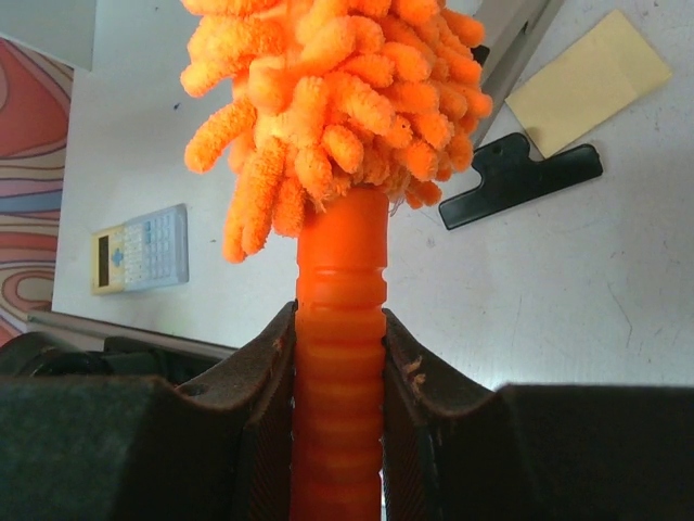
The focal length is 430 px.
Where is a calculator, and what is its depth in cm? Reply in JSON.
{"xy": [141, 254], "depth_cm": 46.2}
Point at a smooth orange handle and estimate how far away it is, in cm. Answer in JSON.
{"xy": [343, 255], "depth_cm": 10.8}
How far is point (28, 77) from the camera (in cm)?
61.1
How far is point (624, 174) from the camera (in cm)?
25.2
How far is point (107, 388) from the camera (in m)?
0.035
